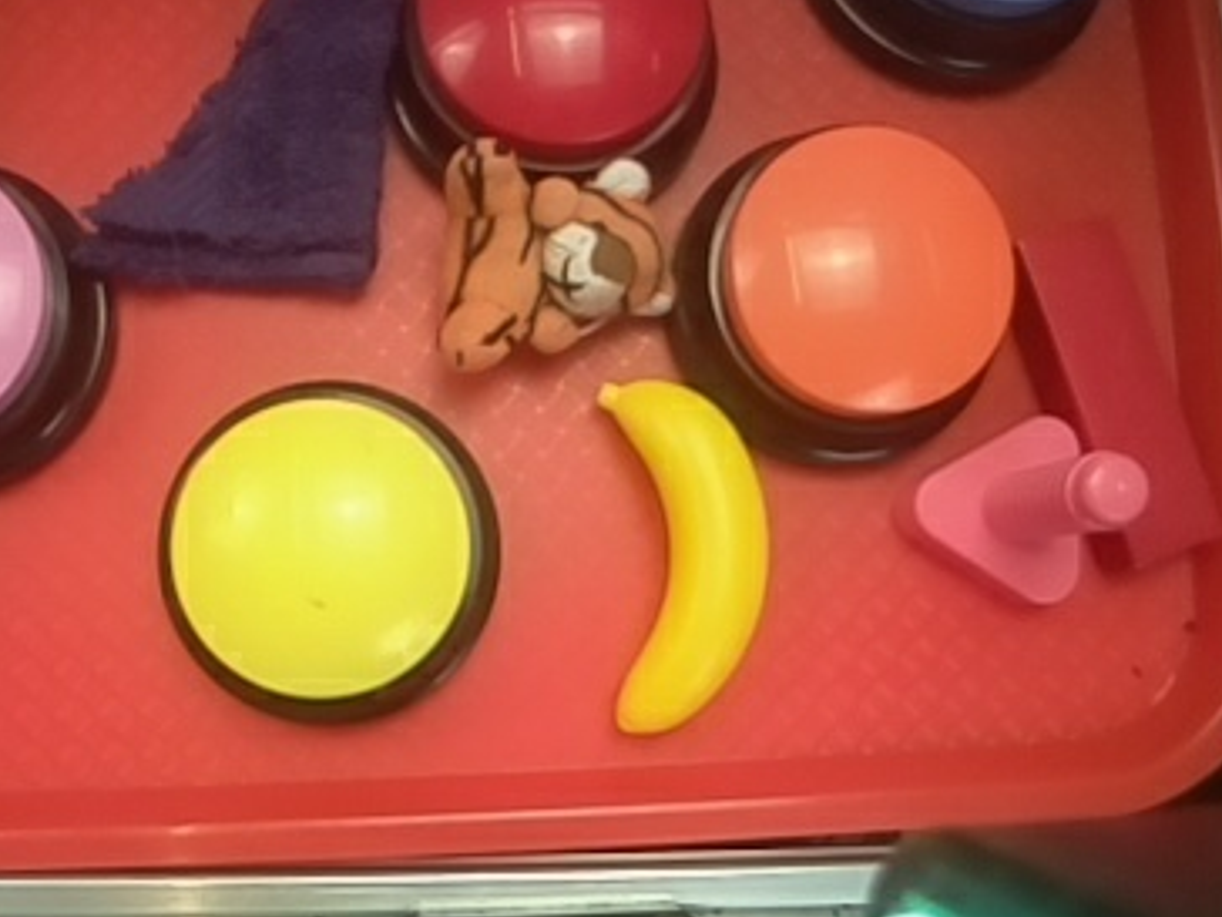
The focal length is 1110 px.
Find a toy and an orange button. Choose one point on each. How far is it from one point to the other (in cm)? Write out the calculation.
Toy: at (538, 260), depth ≈ 26.6 cm
Orange button: at (871, 273), depth ≈ 25.9 cm
Gap in the image plane ≈ 7.8 cm
Depth gap = 26.6 - 25.9 = 0.7 cm
Total distance = sqrt(gap in the image plane^2 + depth gap^2) = sqrt(7.8^2 + 0.7^2) = 7.8 cm
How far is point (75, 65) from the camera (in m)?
0.294
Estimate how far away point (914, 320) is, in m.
0.259
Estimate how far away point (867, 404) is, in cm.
26.1
